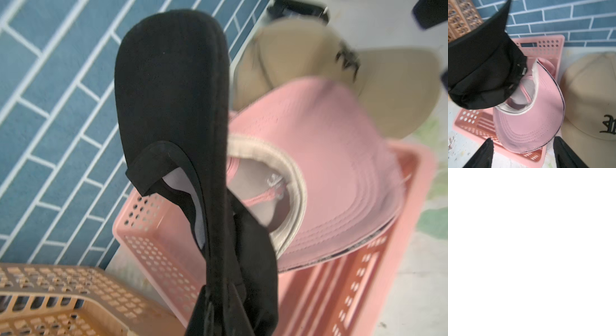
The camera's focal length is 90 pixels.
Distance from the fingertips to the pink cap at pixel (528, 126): 11 cm.
